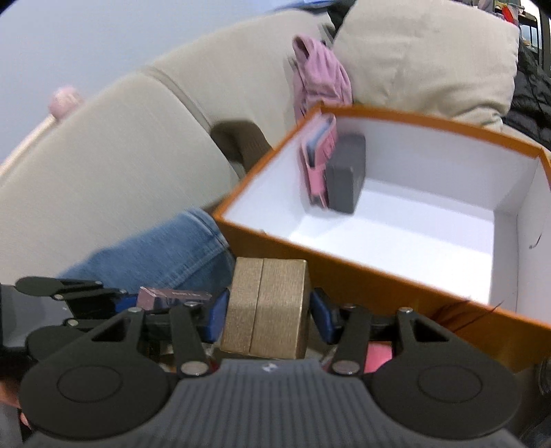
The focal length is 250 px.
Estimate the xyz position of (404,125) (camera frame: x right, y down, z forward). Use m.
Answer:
(0.153, -0.122, 0.249)

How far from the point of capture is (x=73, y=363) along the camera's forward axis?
0.148ft

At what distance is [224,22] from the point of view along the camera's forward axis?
56.9 centimetres

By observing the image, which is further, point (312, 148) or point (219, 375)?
point (312, 148)

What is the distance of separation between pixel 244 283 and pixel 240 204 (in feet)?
0.358

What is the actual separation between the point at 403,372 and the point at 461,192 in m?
0.307

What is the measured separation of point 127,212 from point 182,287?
15.7 centimetres

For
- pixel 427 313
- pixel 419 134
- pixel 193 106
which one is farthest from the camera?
pixel 193 106

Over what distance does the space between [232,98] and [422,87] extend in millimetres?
350

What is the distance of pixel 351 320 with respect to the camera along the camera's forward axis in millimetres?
86

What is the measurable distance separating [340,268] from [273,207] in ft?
0.452

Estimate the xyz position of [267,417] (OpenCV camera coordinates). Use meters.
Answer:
(-0.001, 0.034, 0.039)

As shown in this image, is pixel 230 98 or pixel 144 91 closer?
pixel 144 91

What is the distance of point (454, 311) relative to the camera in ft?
0.368

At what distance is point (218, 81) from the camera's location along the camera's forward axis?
405 mm

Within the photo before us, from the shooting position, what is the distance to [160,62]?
1.200ft

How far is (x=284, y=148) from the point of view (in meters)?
0.263

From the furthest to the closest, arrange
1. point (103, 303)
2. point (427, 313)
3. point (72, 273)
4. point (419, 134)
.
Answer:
point (419, 134) → point (72, 273) → point (103, 303) → point (427, 313)

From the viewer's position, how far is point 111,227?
309 mm

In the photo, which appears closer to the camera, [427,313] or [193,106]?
[427,313]

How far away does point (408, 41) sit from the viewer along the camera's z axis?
1.154ft

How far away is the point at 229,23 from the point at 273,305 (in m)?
0.823

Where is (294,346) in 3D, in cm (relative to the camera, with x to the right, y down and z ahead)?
(1.1, 5.2, 10.8)
